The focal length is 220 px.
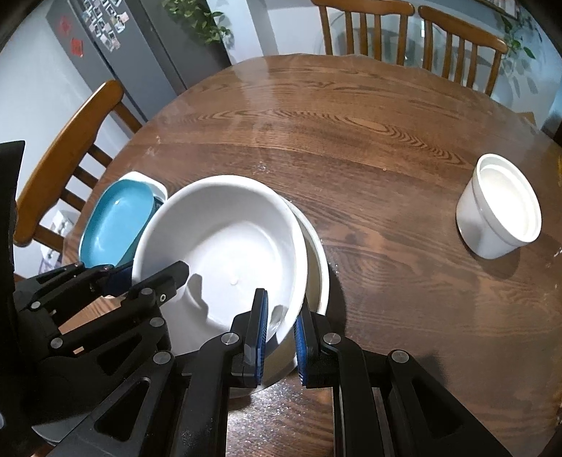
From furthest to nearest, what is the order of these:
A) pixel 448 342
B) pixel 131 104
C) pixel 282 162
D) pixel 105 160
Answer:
pixel 131 104
pixel 105 160
pixel 282 162
pixel 448 342

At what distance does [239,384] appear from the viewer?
0.064 m

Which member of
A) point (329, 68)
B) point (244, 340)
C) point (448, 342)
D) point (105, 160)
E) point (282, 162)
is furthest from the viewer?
point (105, 160)

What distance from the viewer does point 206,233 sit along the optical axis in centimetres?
16.5

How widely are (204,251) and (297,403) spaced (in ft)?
0.456

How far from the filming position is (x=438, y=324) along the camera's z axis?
135mm

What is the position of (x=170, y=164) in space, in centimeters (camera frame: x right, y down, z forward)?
(-15.8, -9.2, 28.3)

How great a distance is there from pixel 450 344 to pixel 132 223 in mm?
348

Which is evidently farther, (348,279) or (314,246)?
(348,279)

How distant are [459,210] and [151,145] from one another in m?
0.445

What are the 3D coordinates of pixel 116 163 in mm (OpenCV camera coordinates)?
(-322, -132, 340)

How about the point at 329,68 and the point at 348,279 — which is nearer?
the point at 348,279

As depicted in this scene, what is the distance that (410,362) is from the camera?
0.195ft

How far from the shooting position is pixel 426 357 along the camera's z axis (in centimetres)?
12.5

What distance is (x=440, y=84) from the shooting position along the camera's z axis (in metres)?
0.279

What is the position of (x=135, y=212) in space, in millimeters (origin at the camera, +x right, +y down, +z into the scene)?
(-177, -21, 232)

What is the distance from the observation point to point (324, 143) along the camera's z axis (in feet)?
0.789

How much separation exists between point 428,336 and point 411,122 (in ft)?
0.840

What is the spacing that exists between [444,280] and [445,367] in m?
0.074

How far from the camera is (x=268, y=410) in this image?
131 millimetres

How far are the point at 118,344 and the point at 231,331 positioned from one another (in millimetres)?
51

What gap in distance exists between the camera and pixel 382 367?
0.064 m
